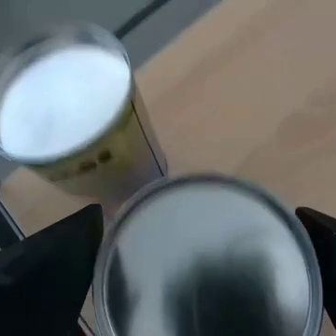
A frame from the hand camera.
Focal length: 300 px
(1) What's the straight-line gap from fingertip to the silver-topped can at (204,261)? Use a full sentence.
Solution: The gap between the jaw tips and the silver-topped can at (204,261) is about 30 mm.
